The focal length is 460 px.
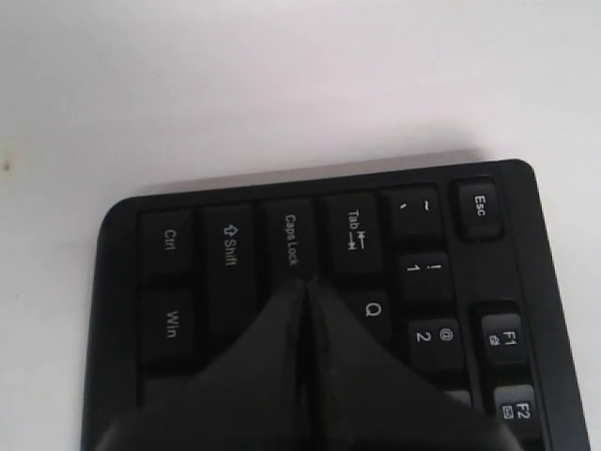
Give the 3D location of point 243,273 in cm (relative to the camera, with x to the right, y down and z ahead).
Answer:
(-1.7, 2.0, 13.7)

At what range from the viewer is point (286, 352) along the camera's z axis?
0.08m

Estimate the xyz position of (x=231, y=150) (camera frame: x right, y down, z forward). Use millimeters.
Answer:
(-24, -20, 165)

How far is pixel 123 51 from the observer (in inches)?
6.92

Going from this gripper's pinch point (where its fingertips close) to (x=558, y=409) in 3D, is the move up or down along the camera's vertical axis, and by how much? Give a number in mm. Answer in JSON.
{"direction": "down", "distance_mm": 22}

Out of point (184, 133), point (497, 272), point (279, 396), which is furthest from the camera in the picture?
point (184, 133)

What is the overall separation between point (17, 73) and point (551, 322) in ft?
0.66

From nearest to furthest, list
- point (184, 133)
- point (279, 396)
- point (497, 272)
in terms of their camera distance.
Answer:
point (279, 396)
point (497, 272)
point (184, 133)

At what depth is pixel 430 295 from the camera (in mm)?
134

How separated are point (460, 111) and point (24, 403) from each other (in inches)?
6.88

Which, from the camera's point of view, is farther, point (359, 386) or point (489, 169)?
point (489, 169)

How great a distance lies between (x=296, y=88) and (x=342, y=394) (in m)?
0.13

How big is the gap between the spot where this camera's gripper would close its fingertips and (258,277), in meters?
0.03

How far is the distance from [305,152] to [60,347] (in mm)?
103

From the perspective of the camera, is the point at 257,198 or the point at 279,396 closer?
the point at 279,396

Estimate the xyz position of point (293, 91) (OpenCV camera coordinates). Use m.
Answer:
(-0.002, -0.042, 0.170)

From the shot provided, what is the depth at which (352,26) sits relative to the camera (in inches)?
6.89

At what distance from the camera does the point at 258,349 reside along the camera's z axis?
8.0cm

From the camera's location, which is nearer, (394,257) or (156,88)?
(394,257)

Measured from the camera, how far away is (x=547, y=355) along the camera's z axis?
0.428ft

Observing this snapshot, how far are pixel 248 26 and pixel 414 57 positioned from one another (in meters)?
0.06

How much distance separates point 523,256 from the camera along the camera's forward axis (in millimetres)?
137

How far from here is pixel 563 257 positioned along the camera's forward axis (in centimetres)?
15.5

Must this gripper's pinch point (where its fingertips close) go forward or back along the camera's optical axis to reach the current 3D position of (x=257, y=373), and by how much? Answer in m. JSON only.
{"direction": "back", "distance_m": 0.049}

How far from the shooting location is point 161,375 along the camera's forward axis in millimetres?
133

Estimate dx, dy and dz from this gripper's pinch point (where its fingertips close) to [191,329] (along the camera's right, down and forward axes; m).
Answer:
(-0.033, 0.002, 0.014)

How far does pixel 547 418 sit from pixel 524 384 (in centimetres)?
1.0
